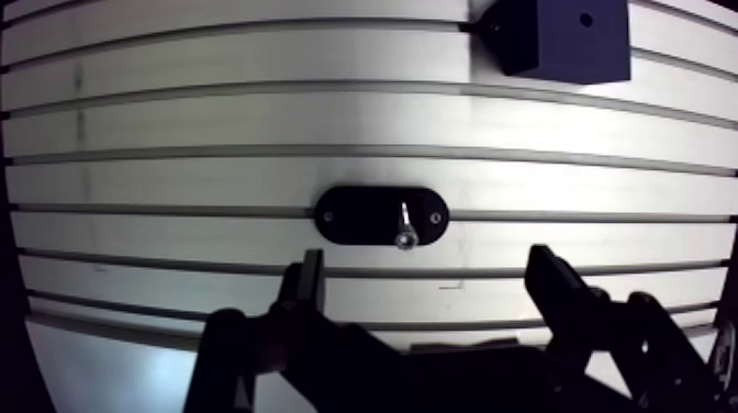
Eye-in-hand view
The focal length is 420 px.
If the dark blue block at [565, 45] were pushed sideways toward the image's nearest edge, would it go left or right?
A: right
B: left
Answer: A
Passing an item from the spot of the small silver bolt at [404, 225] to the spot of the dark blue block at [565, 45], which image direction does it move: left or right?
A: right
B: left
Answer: A
